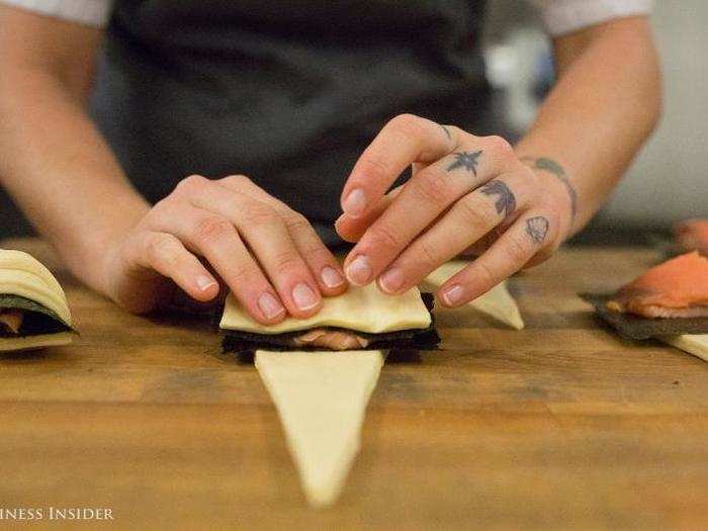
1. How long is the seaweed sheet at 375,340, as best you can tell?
9.8cm
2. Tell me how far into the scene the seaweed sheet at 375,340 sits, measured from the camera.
52.3cm
